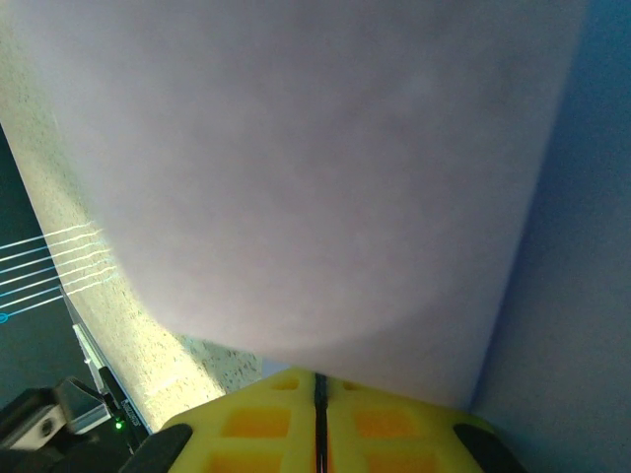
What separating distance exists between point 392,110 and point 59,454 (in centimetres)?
15.9

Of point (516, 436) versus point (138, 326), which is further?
point (138, 326)

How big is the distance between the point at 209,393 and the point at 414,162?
0.535 feet

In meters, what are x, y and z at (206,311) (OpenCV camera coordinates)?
(-0.041, 0.027, 0.144)

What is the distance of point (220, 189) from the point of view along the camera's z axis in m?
0.104

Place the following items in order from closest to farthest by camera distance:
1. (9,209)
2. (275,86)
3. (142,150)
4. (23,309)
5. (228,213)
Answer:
1. (275,86)
2. (228,213)
3. (142,150)
4. (9,209)
5. (23,309)

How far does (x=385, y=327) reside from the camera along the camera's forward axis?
73 mm

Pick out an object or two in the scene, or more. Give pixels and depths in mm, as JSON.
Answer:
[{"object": "paper", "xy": [296, 168], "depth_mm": 77}]

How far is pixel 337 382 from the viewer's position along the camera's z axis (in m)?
0.078

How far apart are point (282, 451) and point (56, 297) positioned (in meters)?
0.711

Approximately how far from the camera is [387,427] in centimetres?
6.9

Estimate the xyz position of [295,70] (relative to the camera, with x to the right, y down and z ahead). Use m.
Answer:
(-0.004, -0.030, 0.068)

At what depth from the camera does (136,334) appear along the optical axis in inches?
10.49

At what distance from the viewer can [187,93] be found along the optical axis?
0.099 metres

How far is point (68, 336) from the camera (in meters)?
0.667

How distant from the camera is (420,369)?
0.070 metres

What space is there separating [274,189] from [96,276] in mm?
289

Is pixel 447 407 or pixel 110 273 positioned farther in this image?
pixel 110 273
